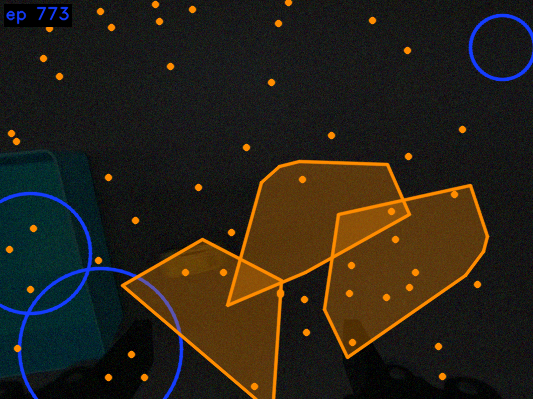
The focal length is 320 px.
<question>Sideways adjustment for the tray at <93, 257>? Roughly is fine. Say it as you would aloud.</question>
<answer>ten inches left</answer>
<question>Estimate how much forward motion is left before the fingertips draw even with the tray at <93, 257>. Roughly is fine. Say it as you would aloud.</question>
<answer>twelve inches</answer>
